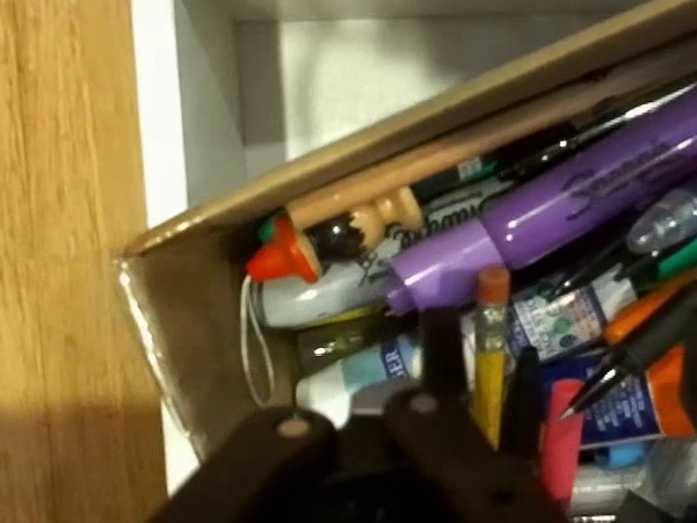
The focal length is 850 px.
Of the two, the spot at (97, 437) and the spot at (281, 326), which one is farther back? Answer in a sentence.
As for the spot at (97, 437) and the spot at (281, 326), the farther away is the spot at (97, 437).
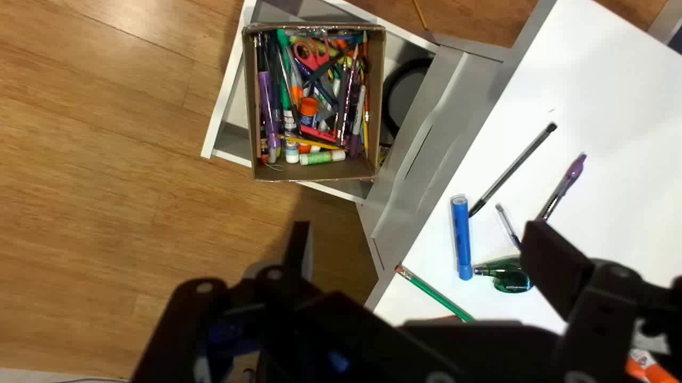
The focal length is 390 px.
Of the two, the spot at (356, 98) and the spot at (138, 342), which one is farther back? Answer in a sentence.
As for the spot at (356, 98) and the spot at (138, 342), the farther away is the spot at (138, 342).
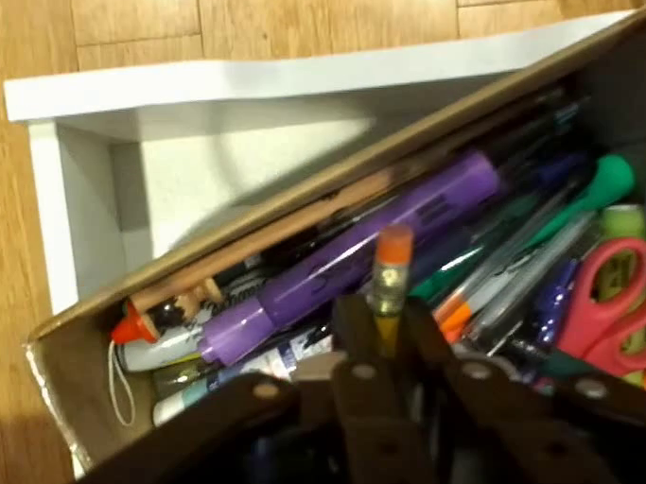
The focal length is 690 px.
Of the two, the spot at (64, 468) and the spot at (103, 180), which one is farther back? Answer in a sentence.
As for the spot at (64, 468) and the spot at (103, 180), the farther away is the spot at (64, 468).
